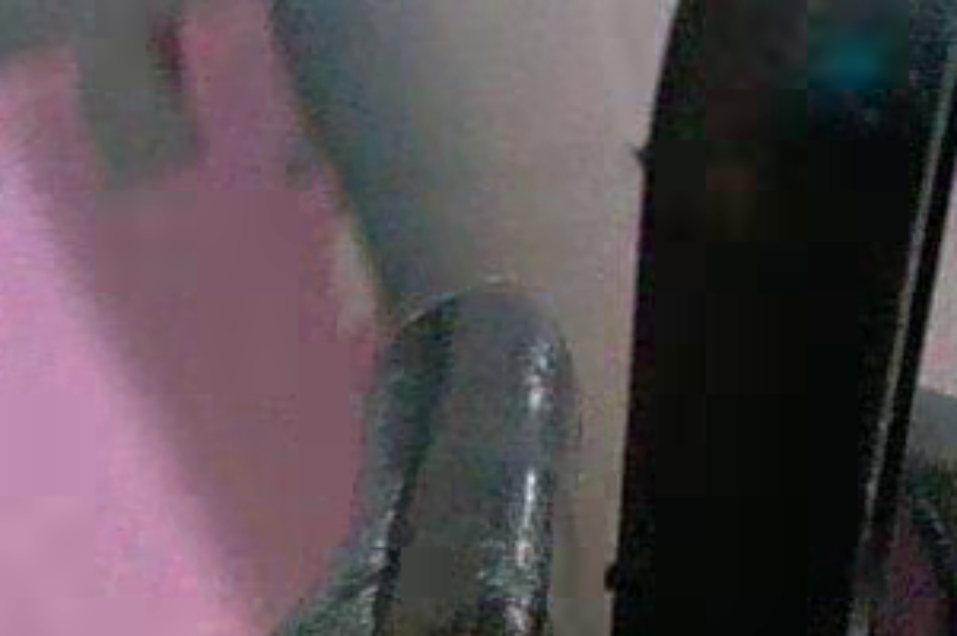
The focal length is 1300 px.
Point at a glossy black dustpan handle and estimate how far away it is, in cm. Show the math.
Position in the image: (828, 23)
Edges: (634, 357), (906, 406)
Size in pixels = sqrt((906 - 634)^2 + (406 - 357)^2) = 276 px
True size ≈ 1.3 cm
Distance from the camera = focal length * true size / size in pixels = 1300 * 1.3 / 276 = 6.1 cm
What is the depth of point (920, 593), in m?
0.067
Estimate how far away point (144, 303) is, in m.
0.436
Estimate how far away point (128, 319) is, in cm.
43.0
